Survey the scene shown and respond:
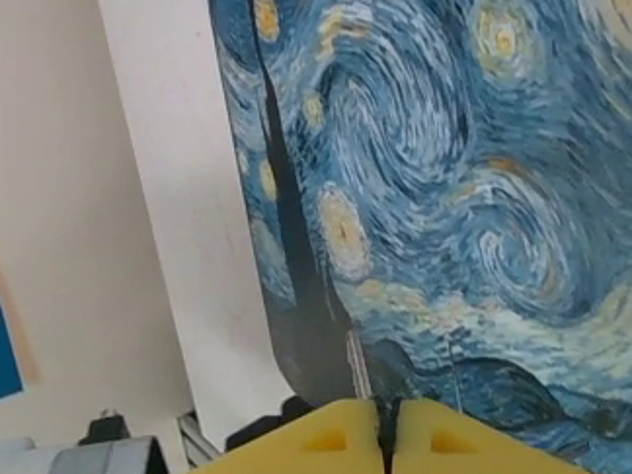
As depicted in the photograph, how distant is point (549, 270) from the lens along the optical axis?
0.12 m

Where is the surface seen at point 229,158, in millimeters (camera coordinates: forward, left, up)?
(462, 51, 47)

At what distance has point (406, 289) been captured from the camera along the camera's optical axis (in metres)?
0.16

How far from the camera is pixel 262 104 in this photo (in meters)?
0.20

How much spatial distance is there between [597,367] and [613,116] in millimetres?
39

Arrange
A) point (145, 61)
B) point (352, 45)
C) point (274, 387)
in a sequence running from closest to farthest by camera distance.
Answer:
point (352, 45), point (274, 387), point (145, 61)

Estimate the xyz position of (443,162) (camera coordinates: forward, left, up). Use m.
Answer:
(0.132, -0.022, 0.013)

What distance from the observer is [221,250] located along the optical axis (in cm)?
52.7

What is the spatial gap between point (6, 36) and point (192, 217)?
0.27m

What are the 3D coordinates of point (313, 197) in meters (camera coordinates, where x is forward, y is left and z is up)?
(0.186, 0.000, 0.010)

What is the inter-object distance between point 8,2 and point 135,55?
7.00 inches

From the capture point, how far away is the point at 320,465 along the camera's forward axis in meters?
0.08

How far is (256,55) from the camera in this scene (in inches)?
7.58

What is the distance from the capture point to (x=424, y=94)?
5.18 inches

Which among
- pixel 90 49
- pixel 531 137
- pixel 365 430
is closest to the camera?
pixel 365 430

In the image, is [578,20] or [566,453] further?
[566,453]

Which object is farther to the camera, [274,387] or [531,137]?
[274,387]

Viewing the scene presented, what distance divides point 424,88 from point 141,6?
45.4 centimetres

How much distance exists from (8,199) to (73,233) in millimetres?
62

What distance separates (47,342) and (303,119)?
1.989ft

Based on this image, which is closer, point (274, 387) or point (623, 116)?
point (623, 116)

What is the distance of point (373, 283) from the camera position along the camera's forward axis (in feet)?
0.56

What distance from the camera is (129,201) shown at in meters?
0.74
